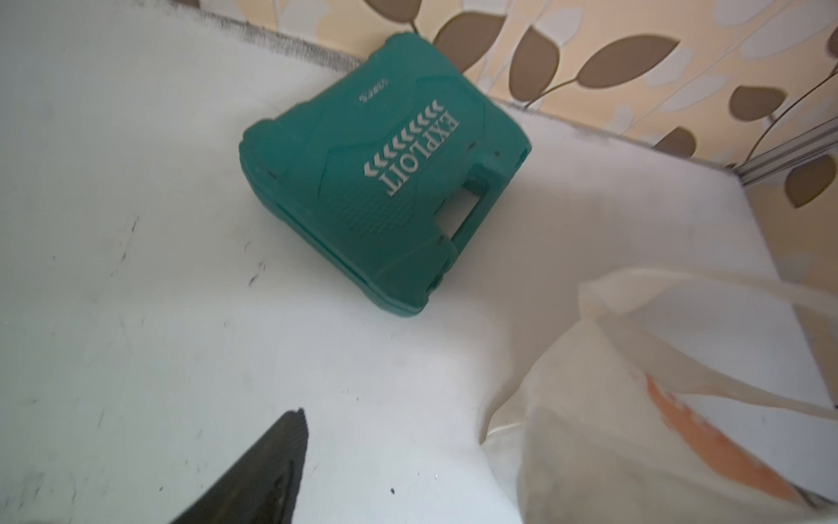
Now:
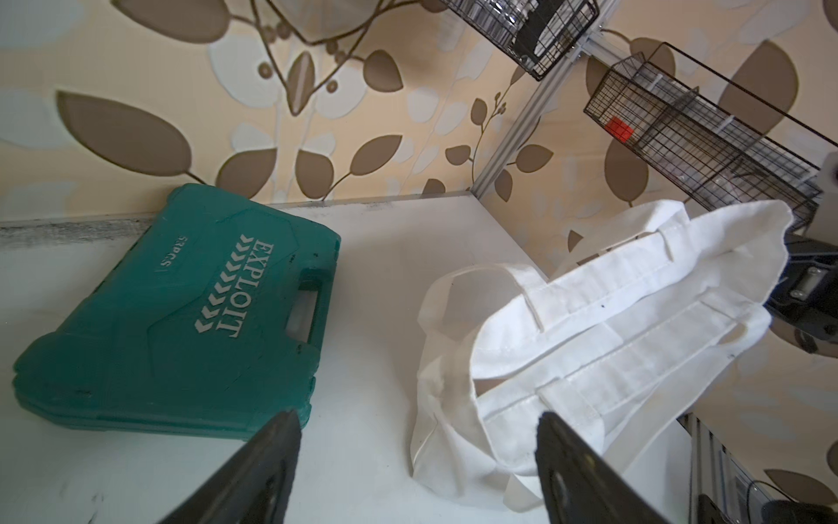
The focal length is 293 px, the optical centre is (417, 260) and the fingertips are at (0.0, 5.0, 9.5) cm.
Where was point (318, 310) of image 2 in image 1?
[474, 214]
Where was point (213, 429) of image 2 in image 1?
[344, 265]
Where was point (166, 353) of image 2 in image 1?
[334, 177]
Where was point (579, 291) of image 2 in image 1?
out of view
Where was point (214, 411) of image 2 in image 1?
[349, 250]
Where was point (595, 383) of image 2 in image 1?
out of view
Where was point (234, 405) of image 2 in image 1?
[365, 254]
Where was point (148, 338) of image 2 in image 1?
[327, 157]
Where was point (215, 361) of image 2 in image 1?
[366, 207]
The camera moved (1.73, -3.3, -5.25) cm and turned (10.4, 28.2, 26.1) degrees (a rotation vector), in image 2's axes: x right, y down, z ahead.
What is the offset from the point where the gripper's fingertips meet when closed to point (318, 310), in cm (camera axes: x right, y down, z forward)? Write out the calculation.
Match in image 1: (474, 214)
Lens distortion: small, but non-square pixels can throw off triangulation
Depth by eye: about 33.5 cm
Right of the camera: about -11.3 cm
Down from the camera: about 5.4 cm
From the fingertips = (right, down, depth) - fingertips = (-11.3, 5.4, 33.5) - (0.0, 5.0, 9.5) = (-11.3, 0.4, 24.0) cm
Between the fingers? no
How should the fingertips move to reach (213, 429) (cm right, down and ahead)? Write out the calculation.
Match in image 1: (344, 265)
Lens distortion: small
Without the rotation = (344, 265) rotated by (-10.4, -28.2, -26.1) degrees = (180, 411)
Shift in x = 180 - 213 = -33 px
Pixels from centre = 180 - 417 = -237 px
Depth = (focal length * move right - pixels from centre * move ahead) / shift = (293 * 1.73 - (-237) * (-5.25)) / (-33) = (506.89 - 1244.25) / (-33) = -737.36 / (-33) = 22.3 cm
Right of the camera: about -15.7 cm
Down from the camera: about 12.1 cm
From the fingertips = (right, down, depth) - fingertips = (-15.7, 12.1, 22.3) - (0.0, 5.0, 9.5) = (-15.7, 7.1, 12.8) cm
Between the fingers? no
